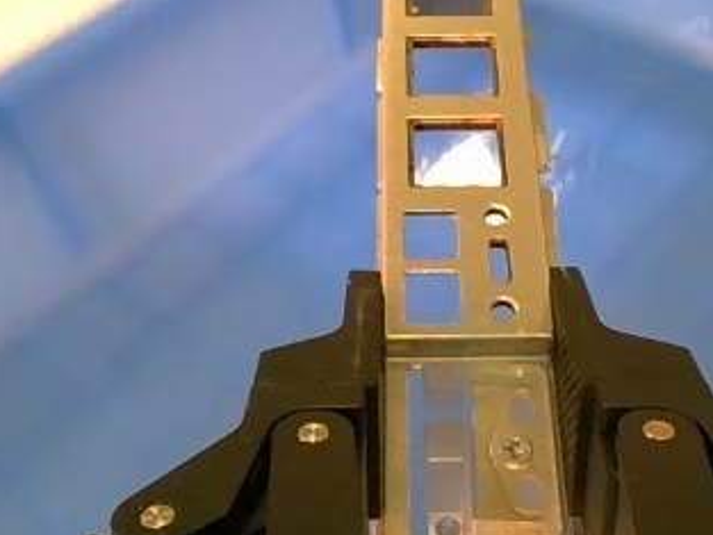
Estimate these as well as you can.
Prompt: From where this photo was taken, how far away is pixel (x=124, y=490) in centimeters? Answer in a sentence.
Response: The camera depth at pixel (x=124, y=490) is 24.8 centimetres.

Prompt: Give me the depth of pixel (x=477, y=499). Answer in centimeters. Answer in a sentence.
Response: The range from the camera to pixel (x=477, y=499) is 13.9 centimetres.

Prompt: Camera distance of pixel (x=588, y=244) in centimeters? Answer in a sentence.
Response: Along the camera's viewing axis, pixel (x=588, y=244) is 27.6 centimetres out.

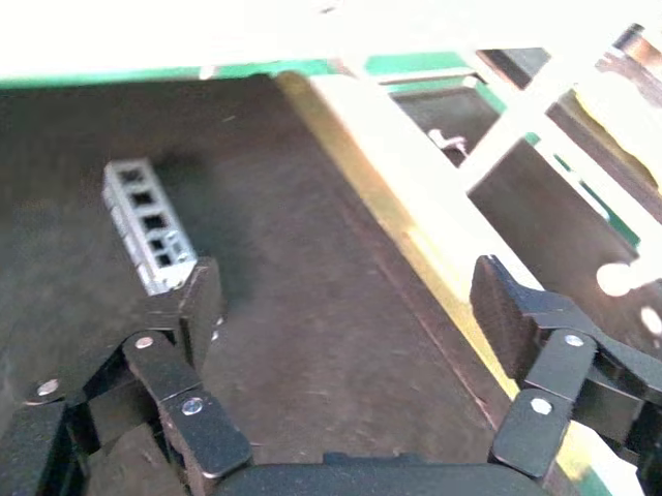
Prompt: From where this photo was taken, how far away is pixel (x=468, y=221) in centimeters? Answer in a sentence.
Response: The camera depth at pixel (x=468, y=221) is 48.8 centimetres.

Prompt: Give me the depth of pixel (x=558, y=285). Answer in centimeters. Answer in a sentence.
Response: The range from the camera to pixel (x=558, y=285) is 110.4 centimetres.

Prompt: Camera distance of pixel (x=603, y=291) in centimeters? Answer in a sentence.
Response: Along the camera's viewing axis, pixel (x=603, y=291) is 117.4 centimetres out.

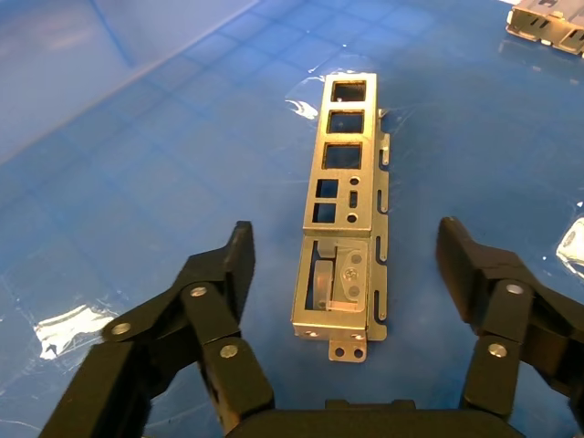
Prompt: From where this photo was taken, how far away is pixel (x=49, y=240) in centimeters? Answer in a sentence.
Response: The camera depth at pixel (x=49, y=240) is 19.1 centimetres.

Prompt: Give me the depth of pixel (x=234, y=387). Answer in centimeters. Answer in a sentence.
Response: The range from the camera to pixel (x=234, y=387) is 8.2 centimetres.

Prompt: Camera distance of pixel (x=407, y=228) in centimeters? Answer in a sentence.
Response: Along the camera's viewing axis, pixel (x=407, y=228) is 16.4 centimetres out.

